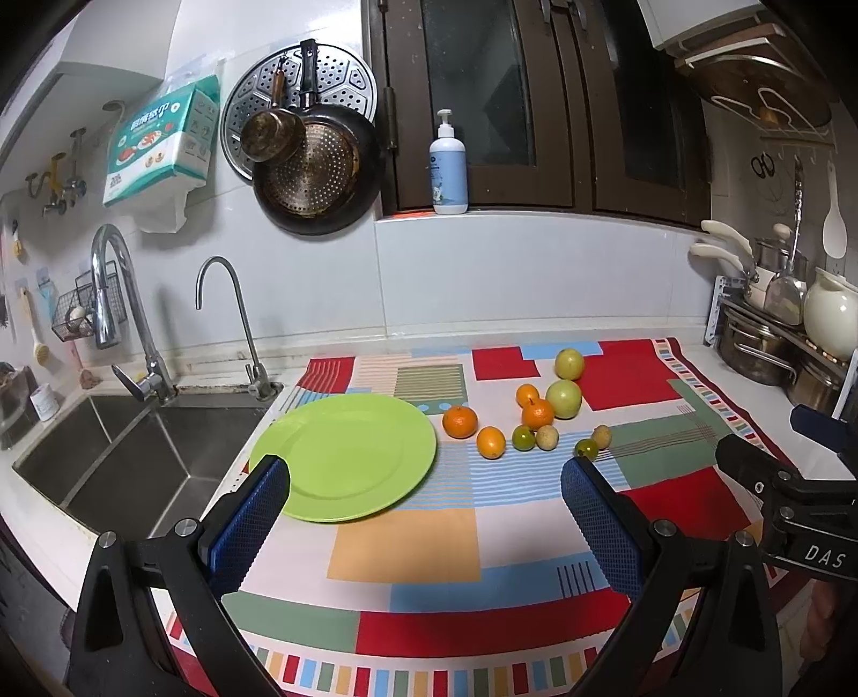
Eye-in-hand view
open gripper how much for the small orange @ (460, 420)?
I'd put it at 4.2 centimeters.

The soap bottle — depth?
46.3 centimeters from the camera.

How far from the camera would you say the small orange @ (460, 420) is?
Around 37.8 centimeters.

Who's closer to the camera, the green plate or the pan @ (328, 182)?
The green plate is in front.

